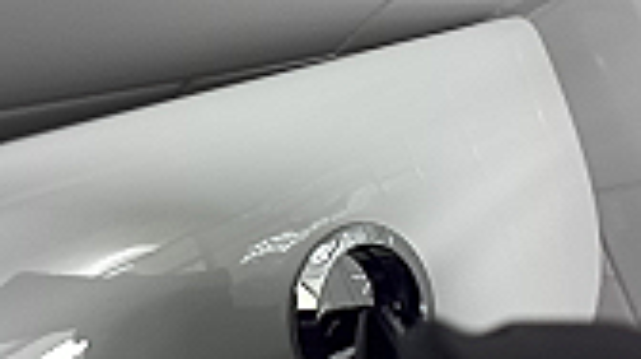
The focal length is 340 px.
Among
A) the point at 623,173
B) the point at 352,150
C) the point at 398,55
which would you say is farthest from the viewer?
the point at 623,173

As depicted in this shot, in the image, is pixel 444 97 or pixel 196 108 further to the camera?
pixel 444 97

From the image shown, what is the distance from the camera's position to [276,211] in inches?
4.37

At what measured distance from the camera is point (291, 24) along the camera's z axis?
144mm

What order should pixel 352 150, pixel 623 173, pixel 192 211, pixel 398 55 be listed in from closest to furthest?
pixel 192 211 < pixel 352 150 < pixel 398 55 < pixel 623 173

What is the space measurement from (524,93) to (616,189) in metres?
0.134

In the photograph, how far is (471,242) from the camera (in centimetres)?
15.6

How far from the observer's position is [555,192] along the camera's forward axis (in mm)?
205

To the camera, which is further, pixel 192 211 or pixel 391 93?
pixel 391 93

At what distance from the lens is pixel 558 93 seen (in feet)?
0.798

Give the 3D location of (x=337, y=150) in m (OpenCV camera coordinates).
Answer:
(0.008, -0.014, 0.129)

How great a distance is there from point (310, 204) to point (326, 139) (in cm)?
2.6

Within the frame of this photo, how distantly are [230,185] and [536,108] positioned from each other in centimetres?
21.0

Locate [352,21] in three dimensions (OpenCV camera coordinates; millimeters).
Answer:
(18, -80, 162)

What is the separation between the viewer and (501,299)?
0.517 feet

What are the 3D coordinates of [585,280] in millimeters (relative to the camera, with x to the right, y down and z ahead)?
(158, 53, 199)

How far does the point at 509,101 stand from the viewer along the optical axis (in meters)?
0.204

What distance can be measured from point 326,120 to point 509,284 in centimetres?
11.8

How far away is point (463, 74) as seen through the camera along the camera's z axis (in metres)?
0.186

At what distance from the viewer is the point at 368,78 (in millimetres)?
147

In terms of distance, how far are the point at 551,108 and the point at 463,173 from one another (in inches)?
4.73

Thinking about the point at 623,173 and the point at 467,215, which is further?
the point at 623,173

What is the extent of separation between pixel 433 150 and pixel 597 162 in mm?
210
